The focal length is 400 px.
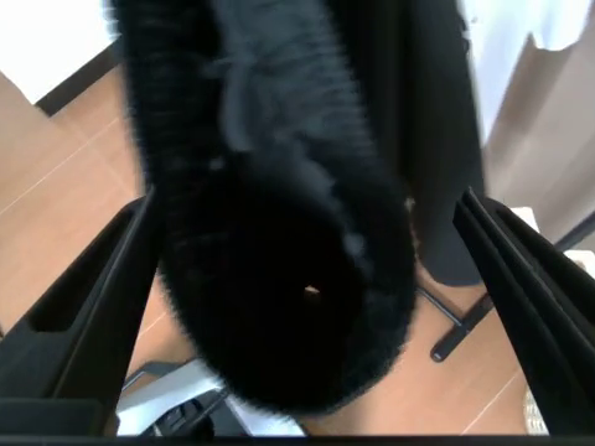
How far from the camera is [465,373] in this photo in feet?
3.650

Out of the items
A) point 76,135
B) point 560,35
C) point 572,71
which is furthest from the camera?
point 76,135

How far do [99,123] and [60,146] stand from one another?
19.2 centimetres

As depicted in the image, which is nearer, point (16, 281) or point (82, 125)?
point (16, 281)

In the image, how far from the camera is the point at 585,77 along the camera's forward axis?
2.363ft

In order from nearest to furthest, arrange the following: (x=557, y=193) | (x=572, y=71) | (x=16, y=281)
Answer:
(x=572, y=71)
(x=557, y=193)
(x=16, y=281)

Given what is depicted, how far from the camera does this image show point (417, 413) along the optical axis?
109.0 cm

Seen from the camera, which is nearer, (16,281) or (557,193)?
(557,193)

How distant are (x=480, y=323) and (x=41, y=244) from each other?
152.9 cm

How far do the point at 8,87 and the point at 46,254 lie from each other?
944 mm

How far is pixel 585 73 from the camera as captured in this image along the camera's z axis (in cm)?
71.2

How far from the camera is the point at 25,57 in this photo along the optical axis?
148.0 cm

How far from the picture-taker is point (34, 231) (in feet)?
4.939

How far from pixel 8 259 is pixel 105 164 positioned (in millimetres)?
507

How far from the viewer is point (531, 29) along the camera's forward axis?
60.2 cm

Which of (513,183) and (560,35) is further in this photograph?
(513,183)

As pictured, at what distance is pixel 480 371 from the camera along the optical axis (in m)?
1.109

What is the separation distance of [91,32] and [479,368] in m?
1.817

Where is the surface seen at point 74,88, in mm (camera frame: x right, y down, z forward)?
(-952, -576, 1686)

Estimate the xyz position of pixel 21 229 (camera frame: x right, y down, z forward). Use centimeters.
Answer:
(-106.7, 2.6, 151.5)

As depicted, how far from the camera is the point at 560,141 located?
35.01 inches

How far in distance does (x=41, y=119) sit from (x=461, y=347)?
186.7cm

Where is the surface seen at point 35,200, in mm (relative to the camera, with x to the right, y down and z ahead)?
(-1043, -92, 1561)
